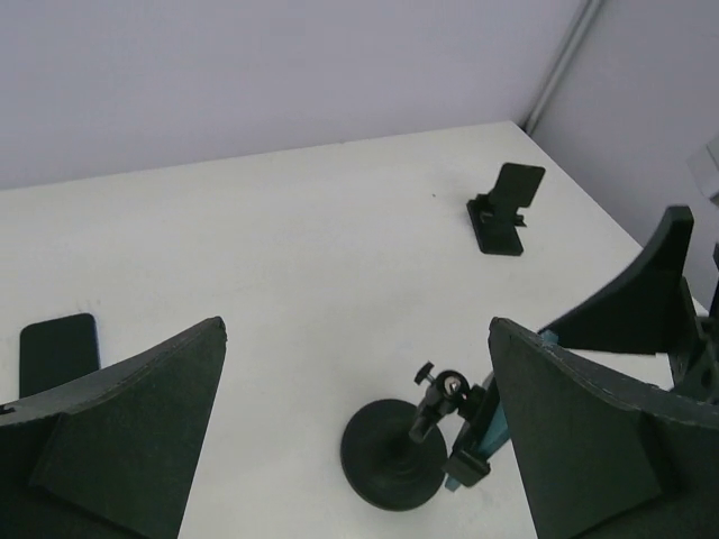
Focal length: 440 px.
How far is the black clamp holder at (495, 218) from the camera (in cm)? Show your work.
Real size ≈ 13.4 cm
Edges: (488, 252), (512, 163)
Size in pixels = √((512 - 488)² + (252 - 163)²) = 92 px
Distance = focal length · real size / size in pixels = 440 · 13.4 / 92 = 64.1 cm
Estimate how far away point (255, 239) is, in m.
0.61
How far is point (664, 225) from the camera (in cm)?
23.8
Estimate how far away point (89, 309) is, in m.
0.50
